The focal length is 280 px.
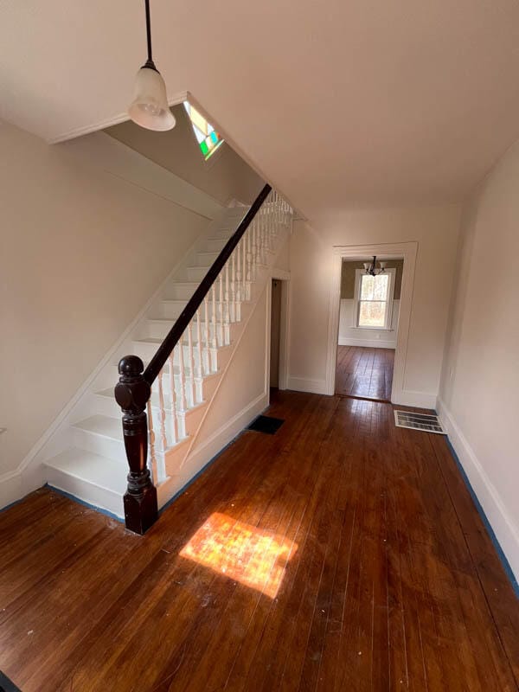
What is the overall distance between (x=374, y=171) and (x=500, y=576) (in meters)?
2.80

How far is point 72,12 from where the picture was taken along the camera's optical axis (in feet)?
3.43

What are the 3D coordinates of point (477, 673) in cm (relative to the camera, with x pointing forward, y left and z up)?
(106, -81, -122)

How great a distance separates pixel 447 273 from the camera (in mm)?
3314

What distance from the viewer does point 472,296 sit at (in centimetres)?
253

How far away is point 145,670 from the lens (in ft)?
3.45

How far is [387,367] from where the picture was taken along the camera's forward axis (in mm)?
5875

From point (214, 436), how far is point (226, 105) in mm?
2310

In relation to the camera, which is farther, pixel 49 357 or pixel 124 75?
pixel 49 357

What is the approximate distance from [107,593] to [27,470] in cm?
111

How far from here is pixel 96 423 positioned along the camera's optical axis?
221 cm

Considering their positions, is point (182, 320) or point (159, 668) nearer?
point (159, 668)

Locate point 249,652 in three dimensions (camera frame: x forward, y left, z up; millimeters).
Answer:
(1111, 39, -1197)

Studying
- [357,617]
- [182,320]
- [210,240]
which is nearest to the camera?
[357,617]

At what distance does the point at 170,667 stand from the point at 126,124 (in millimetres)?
3591

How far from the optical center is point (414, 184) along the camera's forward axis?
2.65 metres

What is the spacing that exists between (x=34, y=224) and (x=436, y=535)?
10.4 ft

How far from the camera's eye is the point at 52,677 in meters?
1.03

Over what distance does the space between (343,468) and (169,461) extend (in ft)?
4.60

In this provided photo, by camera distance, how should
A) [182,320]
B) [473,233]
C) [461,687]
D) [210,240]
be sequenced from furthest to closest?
[210,240]
[473,233]
[182,320]
[461,687]

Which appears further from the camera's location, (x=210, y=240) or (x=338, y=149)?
(x=210, y=240)

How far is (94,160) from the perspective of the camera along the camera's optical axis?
7.26ft

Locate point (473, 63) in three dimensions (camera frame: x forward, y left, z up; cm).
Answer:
(126, -95, 125)
